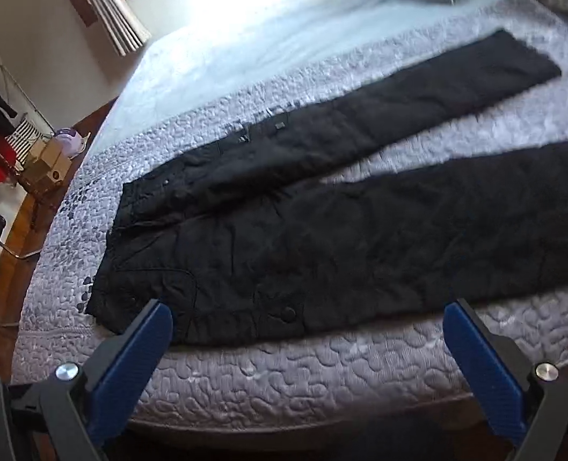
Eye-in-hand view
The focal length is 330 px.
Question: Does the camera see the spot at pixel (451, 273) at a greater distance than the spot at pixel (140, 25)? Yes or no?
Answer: No

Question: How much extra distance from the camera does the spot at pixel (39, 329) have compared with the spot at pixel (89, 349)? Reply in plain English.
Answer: Relative to the camera, the spot at pixel (39, 329) is deeper than the spot at pixel (89, 349) by 7.9 cm.

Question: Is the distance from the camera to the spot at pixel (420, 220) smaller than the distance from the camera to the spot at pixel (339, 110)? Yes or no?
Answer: Yes

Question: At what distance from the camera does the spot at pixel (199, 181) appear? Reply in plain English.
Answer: The z-distance from the camera to the spot at pixel (199, 181) is 56.0 cm.

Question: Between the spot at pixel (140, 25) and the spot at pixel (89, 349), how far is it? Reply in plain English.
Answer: Between the spot at pixel (89, 349) and the spot at pixel (140, 25), the distance is 210.4 cm.

